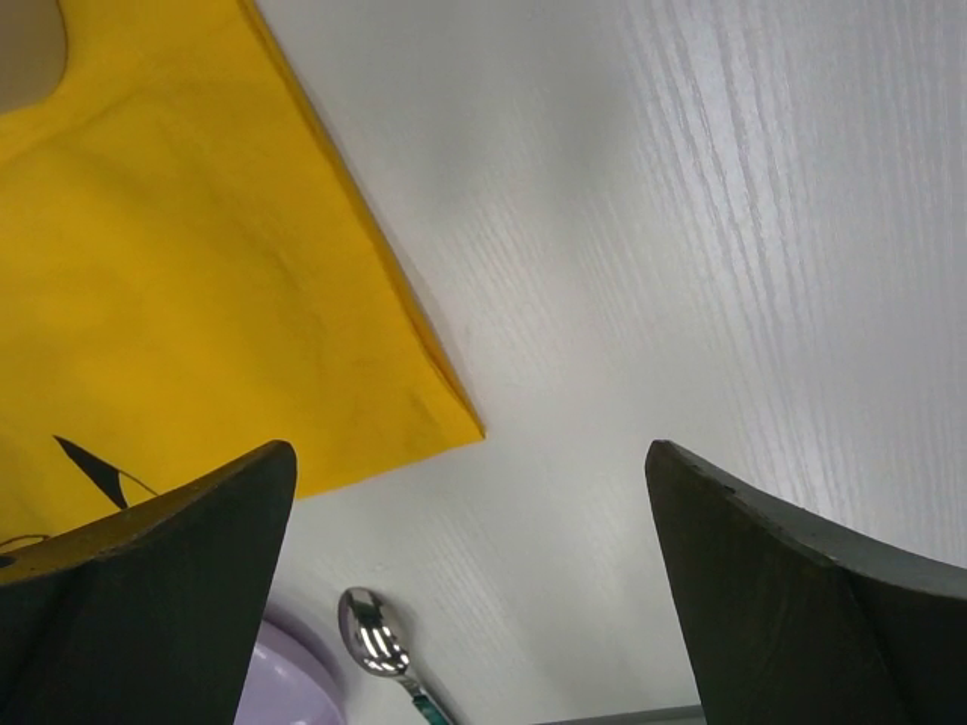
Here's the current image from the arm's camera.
1. tcp to the spoon near [373, 638] along the approach axis, how far
(Unit: cm) Round it.
2 cm
2. What's the distance between the gripper's fingertips and the yellow placemat near [206, 302]?
a) 31 cm b) 5 cm c) 16 cm d) 9 cm
c
3. Left or right of the claw is the spoon near [373, 638]?
a) right b) left
b
